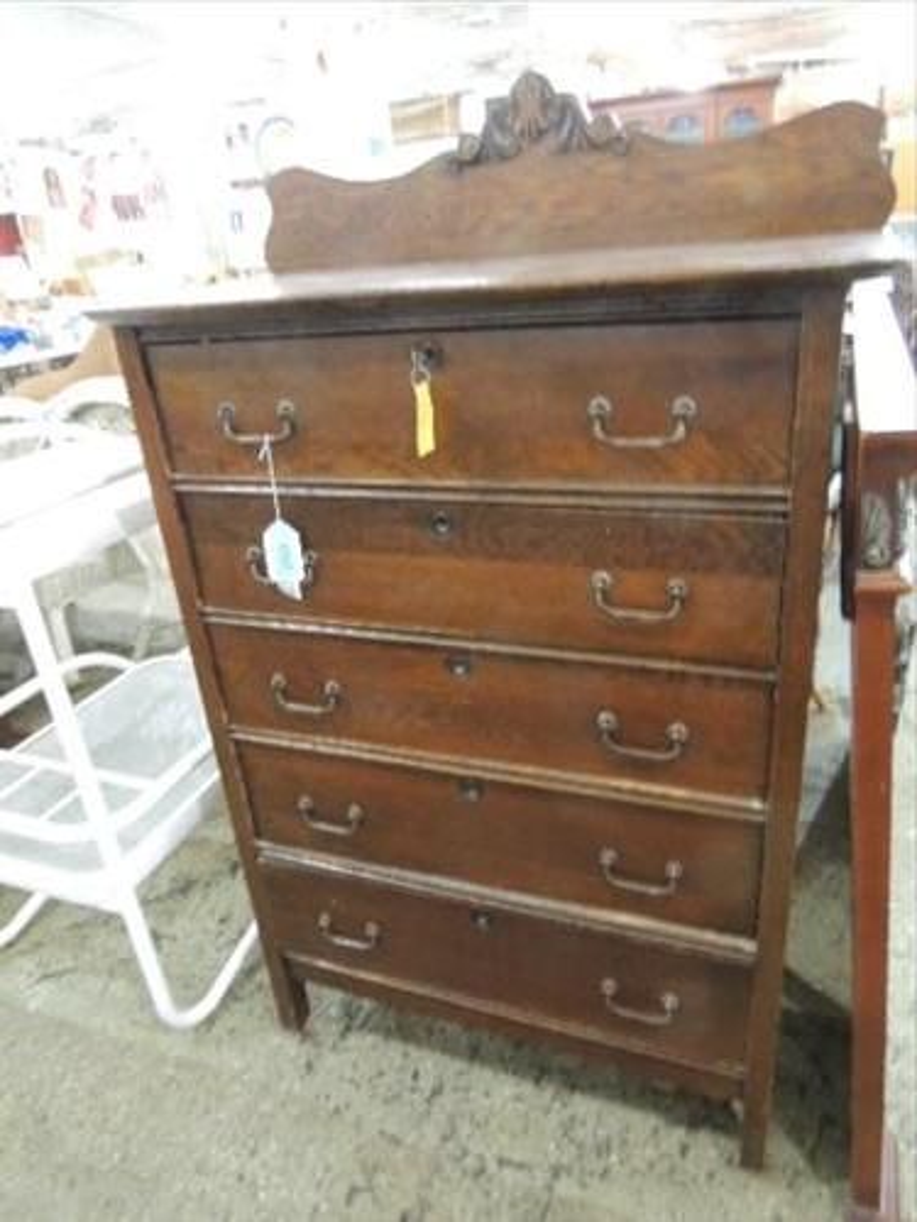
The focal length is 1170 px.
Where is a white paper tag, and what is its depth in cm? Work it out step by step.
Position in the image: (284, 558)
Endpoints: (275, 519), (294, 597)
Size in pixels = sqrt((294 - 275)^2 + (597 - 519)^2) = 80 px
Actual size: about 9.9 cm
Distance = focal length * actual size / size in pixels = 1170 * 9.9 / 80 = 144.8 cm
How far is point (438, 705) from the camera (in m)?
1.484
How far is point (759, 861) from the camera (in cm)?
140.1
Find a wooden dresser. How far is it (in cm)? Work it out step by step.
Position in the image: (526, 573)
Endpoints: (512, 1027), (534, 81)
Size in pixels = sqrt((534 - 512)^2 + (1027 - 81)^2) = 946 px
Actual size: about 114.1 cm
Distance = focal length * actual size / size in pixels = 1170 * 114.1 / 946 = 141.1 cm
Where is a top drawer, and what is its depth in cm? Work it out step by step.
Position in the image: (490, 404)
Endpoints: (162, 409), (788, 404)
Size in pixels = sqrt((788 - 162)^2 + (409 - 404)^2) = 626 px
Actual size: about 67.3 cm
Distance = focal length * actual size / size in pixels = 1170 * 67.3 / 626 = 125.8 cm
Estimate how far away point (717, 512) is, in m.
1.227
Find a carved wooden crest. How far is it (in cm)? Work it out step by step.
Position in the image: (585, 189)
Endpoints: (272, 223), (883, 164)
Size in pixels = sqrt((883 - 272)^2 + (223 - 164)^2) = 614 px
Actual size: about 76.7 cm
Distance = focal length * actual size / size in pixels = 1170 * 76.7 / 614 = 146.2 cm
